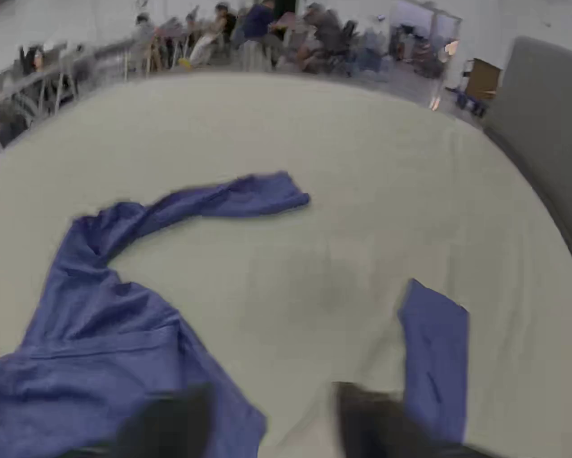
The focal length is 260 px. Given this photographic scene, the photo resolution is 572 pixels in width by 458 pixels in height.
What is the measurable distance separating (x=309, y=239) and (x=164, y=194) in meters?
0.221

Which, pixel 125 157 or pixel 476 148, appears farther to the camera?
pixel 476 148

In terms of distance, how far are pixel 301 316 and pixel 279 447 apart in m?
0.115

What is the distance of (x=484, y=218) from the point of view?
370 millimetres

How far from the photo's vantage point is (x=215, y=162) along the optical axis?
1.350 feet

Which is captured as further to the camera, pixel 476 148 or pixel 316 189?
pixel 476 148

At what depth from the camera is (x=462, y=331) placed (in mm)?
217

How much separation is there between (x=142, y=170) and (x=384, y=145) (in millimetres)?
478

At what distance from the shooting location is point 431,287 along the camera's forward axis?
25.6 cm

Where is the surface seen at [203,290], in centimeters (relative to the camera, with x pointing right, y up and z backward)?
(-8.1, -5.9, -23.4)

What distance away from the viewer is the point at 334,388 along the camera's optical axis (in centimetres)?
17.5

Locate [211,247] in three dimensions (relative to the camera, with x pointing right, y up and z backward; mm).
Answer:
(-83, -19, -275)

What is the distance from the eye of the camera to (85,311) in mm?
195

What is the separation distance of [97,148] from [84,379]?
0.532 meters

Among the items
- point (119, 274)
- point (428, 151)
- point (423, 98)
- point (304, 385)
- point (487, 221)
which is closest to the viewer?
point (304, 385)

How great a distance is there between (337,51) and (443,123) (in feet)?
10.815

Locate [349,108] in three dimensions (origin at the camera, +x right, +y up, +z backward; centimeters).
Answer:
(18.3, 35.4, -68.8)

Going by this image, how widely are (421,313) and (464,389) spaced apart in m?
0.091

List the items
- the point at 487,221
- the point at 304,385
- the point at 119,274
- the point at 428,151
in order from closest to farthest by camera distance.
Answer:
the point at 304,385 < the point at 119,274 < the point at 487,221 < the point at 428,151

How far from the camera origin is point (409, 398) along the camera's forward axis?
0.168m

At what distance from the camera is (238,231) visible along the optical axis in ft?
0.971

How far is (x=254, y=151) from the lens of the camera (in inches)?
17.41

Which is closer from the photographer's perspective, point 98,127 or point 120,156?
point 120,156
